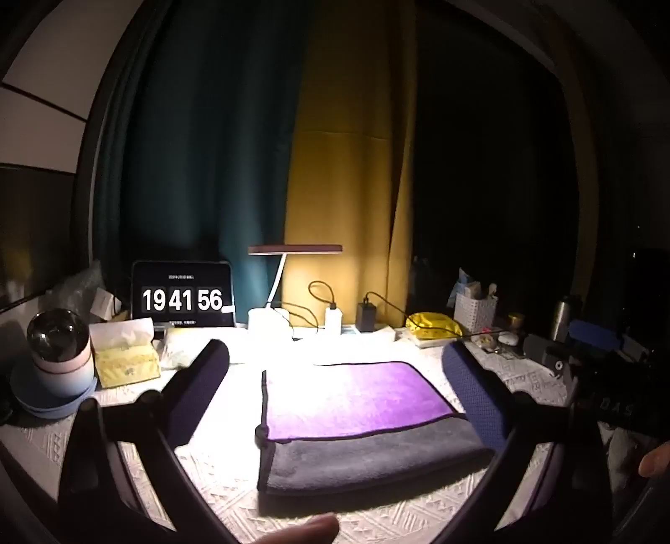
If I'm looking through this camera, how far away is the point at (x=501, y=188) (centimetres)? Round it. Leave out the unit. 69
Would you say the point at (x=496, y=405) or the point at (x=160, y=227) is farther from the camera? point at (x=160, y=227)
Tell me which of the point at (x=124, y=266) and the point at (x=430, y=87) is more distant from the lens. point at (x=430, y=87)
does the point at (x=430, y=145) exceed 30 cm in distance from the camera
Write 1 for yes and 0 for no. 1
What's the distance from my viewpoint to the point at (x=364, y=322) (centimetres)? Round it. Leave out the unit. 60
